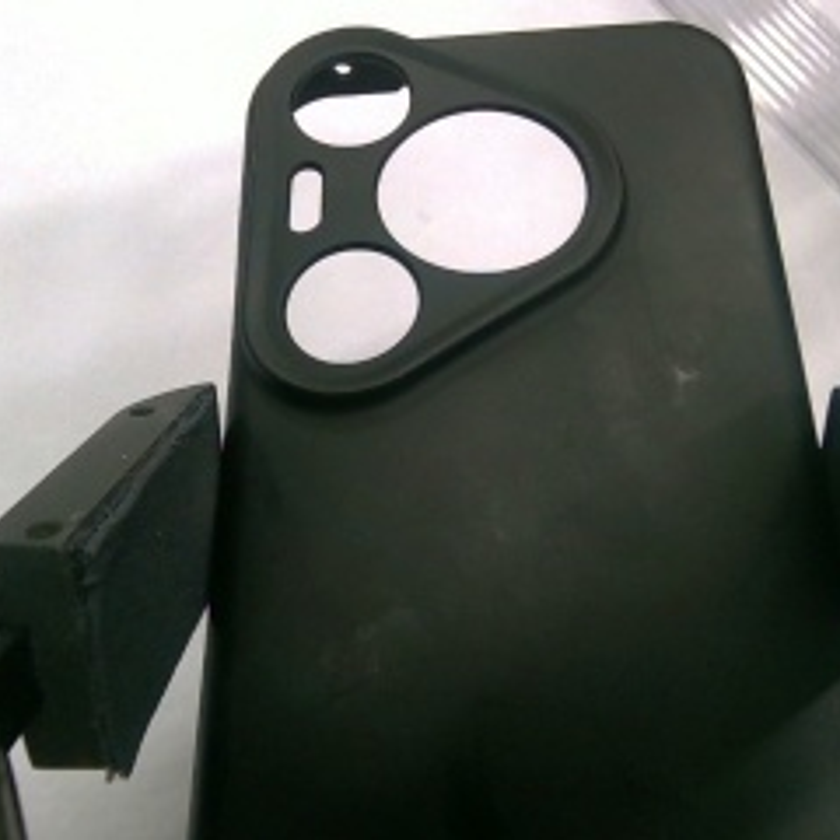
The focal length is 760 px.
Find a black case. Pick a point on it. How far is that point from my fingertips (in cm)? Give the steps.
Where the fingertips would meet: at (508, 433), depth ≈ 11.2 cm
Black case: at (537, 649), depth ≈ 8.6 cm
Forward = object depth - fingertip depth = 8.6 - 11.2 = -2.6 cm
Right of the fingertips ≈ 0.1 cm
Down from the fingertips ≈ 2.4 cm
Straight-line distance = √(forward² + right² + down²) = √((-2.6)² + 0.1² + 2.4²) = 3.5 cm
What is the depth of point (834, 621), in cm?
8.5
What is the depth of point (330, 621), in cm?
8.9
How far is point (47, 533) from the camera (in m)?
0.066
